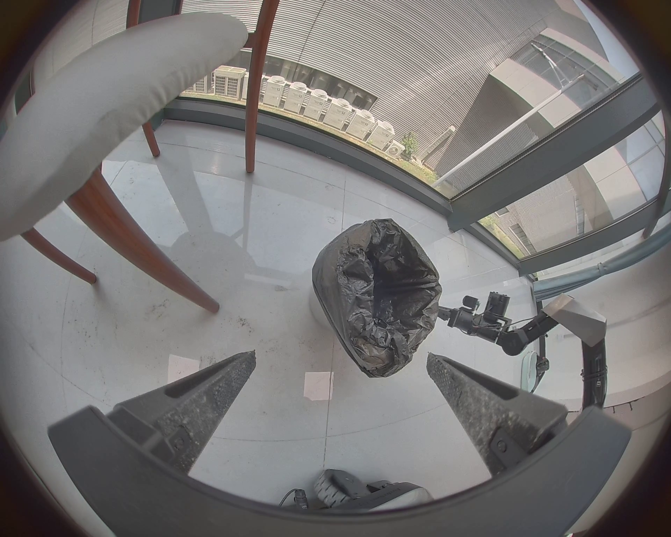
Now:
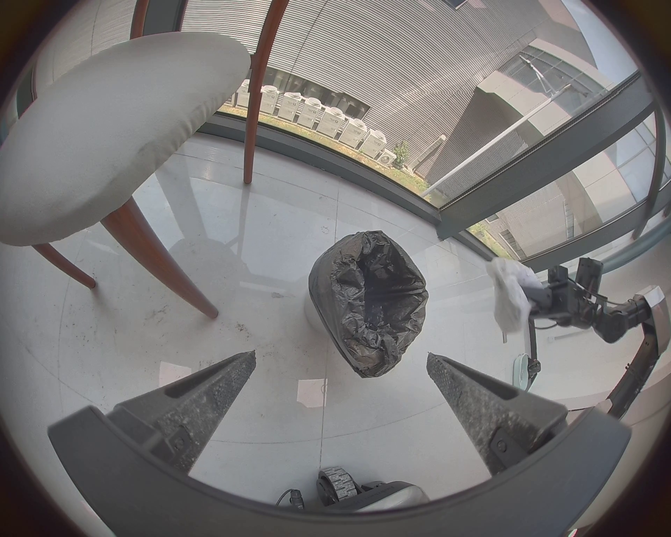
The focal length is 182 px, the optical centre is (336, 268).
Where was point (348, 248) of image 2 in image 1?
[356, 237]
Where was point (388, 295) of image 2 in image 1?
[398, 289]
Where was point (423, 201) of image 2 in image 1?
[433, 191]
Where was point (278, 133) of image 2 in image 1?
[283, 121]
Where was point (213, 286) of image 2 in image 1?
[215, 279]
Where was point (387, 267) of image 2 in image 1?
[397, 259]
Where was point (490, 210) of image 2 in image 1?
[501, 203]
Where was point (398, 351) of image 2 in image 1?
[409, 350]
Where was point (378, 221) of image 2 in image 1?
[387, 211]
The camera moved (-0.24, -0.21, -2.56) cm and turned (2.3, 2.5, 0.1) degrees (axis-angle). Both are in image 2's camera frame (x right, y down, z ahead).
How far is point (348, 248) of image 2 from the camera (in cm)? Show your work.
In image 1: (356, 237)
Lens distortion: small
With the camera's turn undone = (356, 237) rotated by (-2.3, -2.5, -0.1) degrees = (348, 245)
Shift in y = 245 − 248 = -3 px, too small to triangulate
Depth by eye ≈ 31.6 cm
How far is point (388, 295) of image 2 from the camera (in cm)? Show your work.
In image 1: (398, 289)
Lens distortion: small
With the camera's turn undone = (398, 289) rotated by (-2.3, -2.5, -0.1) degrees = (390, 296)
Shift in x = 390 − 388 = 2 px, too small to triangulate
Depth by eye ≈ 41.5 cm
